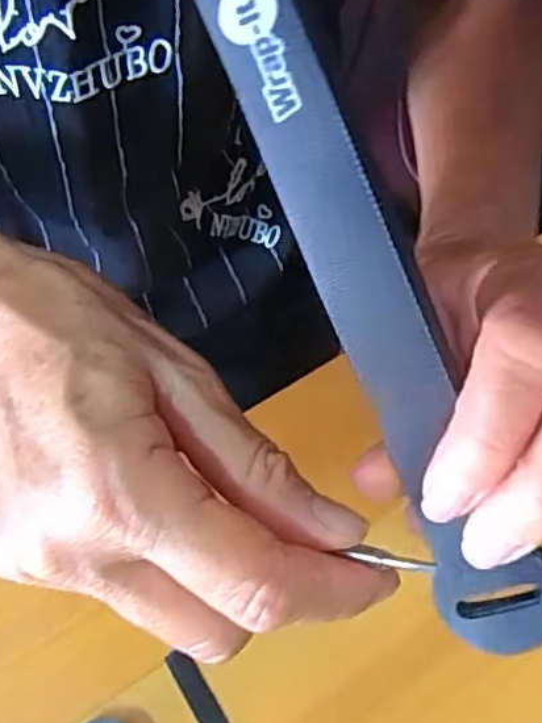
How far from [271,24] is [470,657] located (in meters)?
0.274

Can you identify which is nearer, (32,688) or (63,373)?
(63,373)

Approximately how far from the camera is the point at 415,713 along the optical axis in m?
0.316

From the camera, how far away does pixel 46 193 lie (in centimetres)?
28.8

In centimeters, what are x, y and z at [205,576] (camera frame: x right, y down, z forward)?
(-1.4, 4.7, 16.0)

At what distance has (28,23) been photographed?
220 mm

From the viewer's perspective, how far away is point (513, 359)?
0.161 m

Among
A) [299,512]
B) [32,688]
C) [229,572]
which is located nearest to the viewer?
[229,572]

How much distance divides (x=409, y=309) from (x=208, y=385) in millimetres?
55

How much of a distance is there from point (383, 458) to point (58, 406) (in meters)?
0.078

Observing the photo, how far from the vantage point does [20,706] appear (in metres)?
0.296

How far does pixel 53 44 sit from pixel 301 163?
4.41 inches

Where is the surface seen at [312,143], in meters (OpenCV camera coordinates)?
(0.009, -0.048, 0.163)

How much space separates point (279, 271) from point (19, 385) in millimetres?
254

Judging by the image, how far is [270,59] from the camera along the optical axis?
16.0cm

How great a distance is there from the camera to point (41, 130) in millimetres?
258

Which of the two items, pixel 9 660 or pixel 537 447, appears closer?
pixel 537 447

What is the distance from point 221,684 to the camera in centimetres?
30.8

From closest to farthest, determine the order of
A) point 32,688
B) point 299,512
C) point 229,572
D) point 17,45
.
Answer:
point 229,572
point 299,512
point 17,45
point 32,688

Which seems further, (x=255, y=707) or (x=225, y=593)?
(x=255, y=707)

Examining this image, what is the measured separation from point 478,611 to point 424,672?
0.158 m

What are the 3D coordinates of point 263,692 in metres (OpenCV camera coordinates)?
(-0.004, 0.139, 0.311)

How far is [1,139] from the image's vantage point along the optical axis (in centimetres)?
26.3
